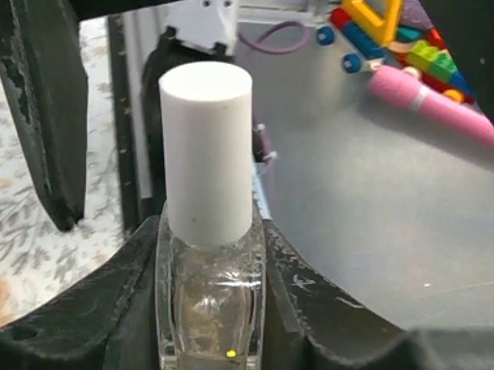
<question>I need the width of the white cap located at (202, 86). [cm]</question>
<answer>1.5 centimeters</answer>
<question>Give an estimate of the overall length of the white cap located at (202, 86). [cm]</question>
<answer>3.3 centimeters</answer>
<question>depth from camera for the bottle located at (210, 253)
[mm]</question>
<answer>105 millimeters</answer>
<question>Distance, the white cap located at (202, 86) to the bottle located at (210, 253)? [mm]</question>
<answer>32 millimeters</answer>
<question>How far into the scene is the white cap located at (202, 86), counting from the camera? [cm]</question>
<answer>9.3 centimeters</answer>
